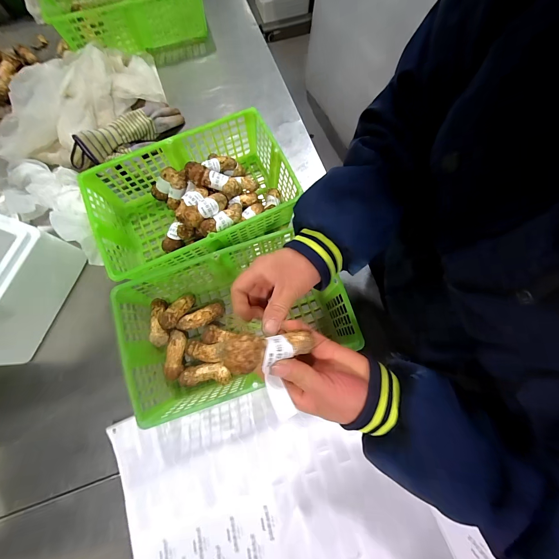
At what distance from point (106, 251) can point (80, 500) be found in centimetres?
40.8

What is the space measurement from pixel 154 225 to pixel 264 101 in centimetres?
38.2

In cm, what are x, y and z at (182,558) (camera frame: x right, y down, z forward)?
(-14.7, 42.5, 40.7)

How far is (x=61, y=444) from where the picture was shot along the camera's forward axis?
18.33 inches

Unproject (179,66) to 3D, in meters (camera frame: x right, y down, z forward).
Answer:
(-0.240, -0.511, 0.640)

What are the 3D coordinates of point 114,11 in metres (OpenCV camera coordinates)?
(-0.343, -0.558, 0.556)

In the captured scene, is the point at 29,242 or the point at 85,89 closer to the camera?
the point at 29,242

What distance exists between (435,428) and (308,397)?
104 millimetres

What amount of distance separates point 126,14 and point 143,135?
0.849 ft

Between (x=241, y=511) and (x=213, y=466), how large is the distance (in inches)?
3.05

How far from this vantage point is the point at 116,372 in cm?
48.6

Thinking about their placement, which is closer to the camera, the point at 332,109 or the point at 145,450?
the point at 145,450

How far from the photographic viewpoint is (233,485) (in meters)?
0.43

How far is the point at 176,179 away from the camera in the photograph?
49.1 cm

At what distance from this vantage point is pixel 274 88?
629mm

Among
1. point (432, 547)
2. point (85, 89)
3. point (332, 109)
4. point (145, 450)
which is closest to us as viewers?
point (432, 547)

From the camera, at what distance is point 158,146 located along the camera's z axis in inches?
18.90

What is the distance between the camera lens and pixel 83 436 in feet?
1.54

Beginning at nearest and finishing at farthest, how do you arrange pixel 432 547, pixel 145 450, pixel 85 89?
pixel 432 547
pixel 145 450
pixel 85 89

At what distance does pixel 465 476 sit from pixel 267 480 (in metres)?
0.32

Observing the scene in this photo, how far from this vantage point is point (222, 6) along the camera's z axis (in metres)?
0.67

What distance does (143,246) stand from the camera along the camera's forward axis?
21.02 inches

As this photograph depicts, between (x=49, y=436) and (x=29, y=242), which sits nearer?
(x=29, y=242)
